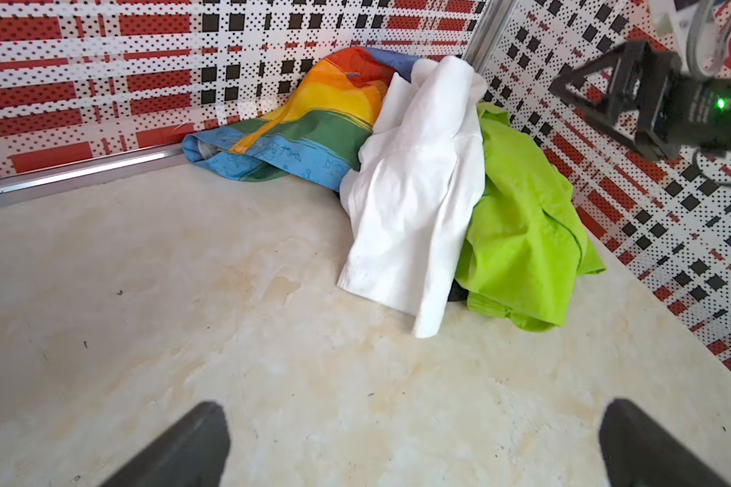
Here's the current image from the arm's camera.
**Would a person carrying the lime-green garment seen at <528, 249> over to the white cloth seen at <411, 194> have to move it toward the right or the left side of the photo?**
left

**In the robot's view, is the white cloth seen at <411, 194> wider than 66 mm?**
yes

